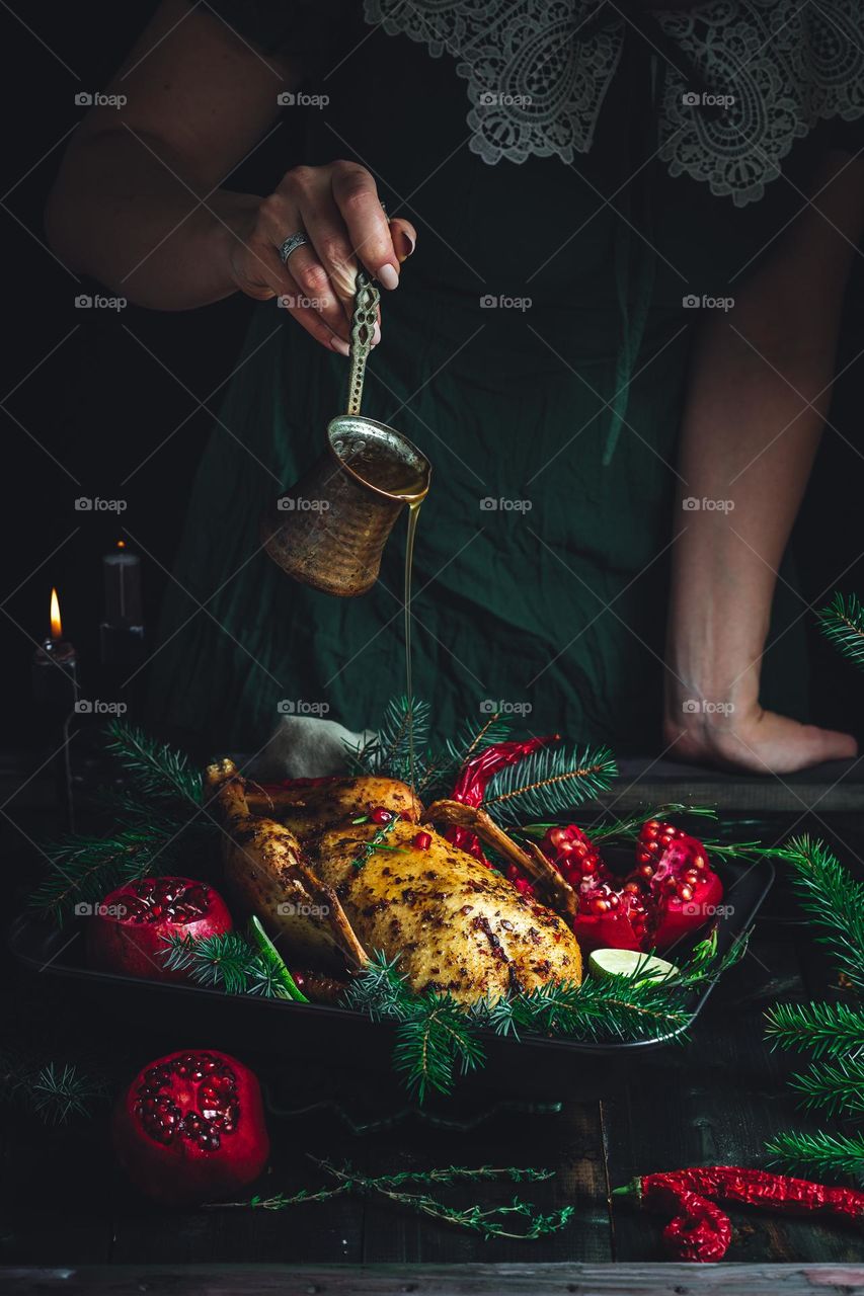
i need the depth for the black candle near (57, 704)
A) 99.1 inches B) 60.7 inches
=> B
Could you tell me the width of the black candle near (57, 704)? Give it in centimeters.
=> 2.7 centimeters
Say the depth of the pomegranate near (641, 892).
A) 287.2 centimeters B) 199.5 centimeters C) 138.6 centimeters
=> C
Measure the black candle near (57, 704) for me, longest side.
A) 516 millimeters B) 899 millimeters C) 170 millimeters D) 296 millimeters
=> C
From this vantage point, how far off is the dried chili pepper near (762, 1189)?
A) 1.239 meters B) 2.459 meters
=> A
